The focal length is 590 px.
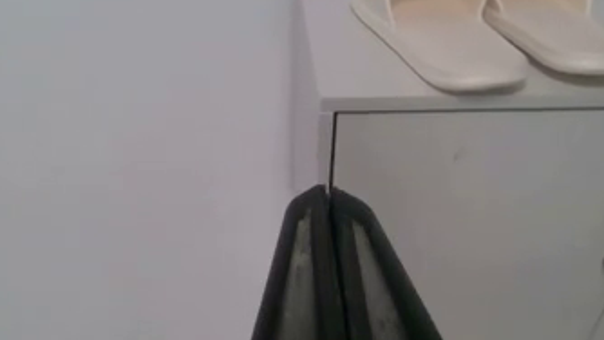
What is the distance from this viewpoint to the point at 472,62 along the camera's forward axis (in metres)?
0.341

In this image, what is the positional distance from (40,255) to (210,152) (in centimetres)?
25.5

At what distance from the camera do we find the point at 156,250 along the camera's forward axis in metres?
0.698

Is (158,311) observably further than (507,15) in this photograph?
Yes

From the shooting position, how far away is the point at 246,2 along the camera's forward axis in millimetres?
559

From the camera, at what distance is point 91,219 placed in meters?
0.669

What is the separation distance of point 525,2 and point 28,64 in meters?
0.445

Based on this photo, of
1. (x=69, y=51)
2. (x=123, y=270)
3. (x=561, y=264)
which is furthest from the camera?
(x=123, y=270)

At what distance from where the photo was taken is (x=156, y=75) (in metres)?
0.587

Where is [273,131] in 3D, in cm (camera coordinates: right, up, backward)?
(-3.2, 4.0, -62.6)

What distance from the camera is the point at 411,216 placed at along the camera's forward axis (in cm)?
38.0

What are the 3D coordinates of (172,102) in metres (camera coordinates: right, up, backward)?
(-0.133, 0.068, -0.602)

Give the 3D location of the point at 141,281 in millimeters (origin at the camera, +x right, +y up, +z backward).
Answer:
(-205, -141, -725)

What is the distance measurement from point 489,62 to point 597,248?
17.4 cm

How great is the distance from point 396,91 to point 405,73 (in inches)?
0.97

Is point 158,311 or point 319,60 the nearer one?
point 319,60

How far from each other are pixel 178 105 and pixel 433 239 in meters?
0.321

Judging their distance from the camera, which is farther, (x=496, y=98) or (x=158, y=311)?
(x=158, y=311)

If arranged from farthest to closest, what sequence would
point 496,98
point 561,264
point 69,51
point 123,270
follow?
point 123,270
point 69,51
point 561,264
point 496,98

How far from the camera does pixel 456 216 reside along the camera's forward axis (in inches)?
15.17

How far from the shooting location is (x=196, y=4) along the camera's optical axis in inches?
21.92

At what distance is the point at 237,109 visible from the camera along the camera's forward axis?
24.05 inches

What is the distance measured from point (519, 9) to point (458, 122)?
0.370 ft
